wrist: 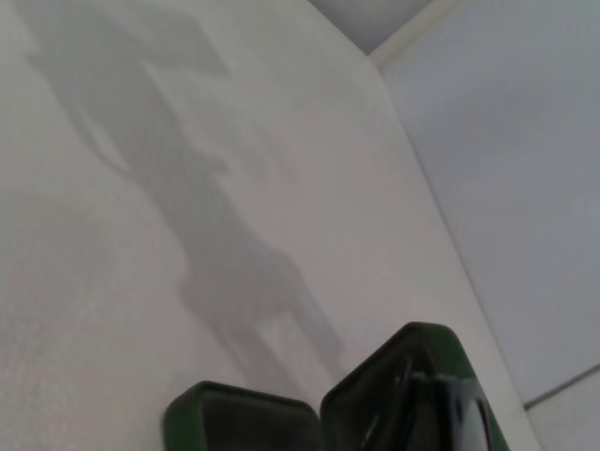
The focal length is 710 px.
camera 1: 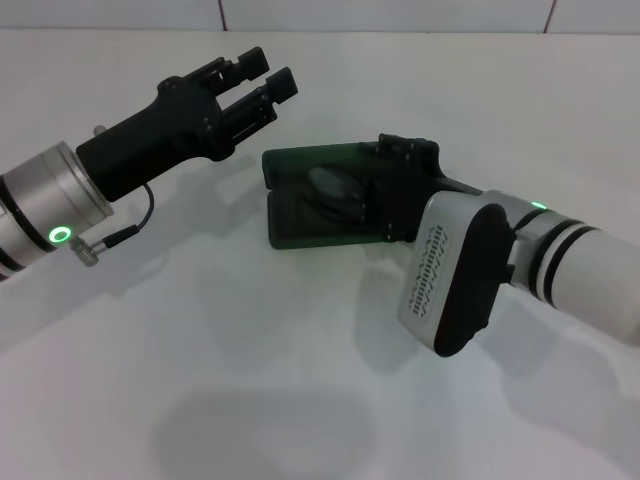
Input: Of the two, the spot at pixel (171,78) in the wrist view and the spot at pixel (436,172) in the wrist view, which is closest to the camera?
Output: the spot at pixel (171,78) in the wrist view
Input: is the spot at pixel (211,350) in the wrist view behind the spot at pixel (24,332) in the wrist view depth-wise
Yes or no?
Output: yes
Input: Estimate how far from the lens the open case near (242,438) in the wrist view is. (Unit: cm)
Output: approx. 22.6 cm
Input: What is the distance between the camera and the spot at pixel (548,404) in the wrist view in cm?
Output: approx. 46.9 cm
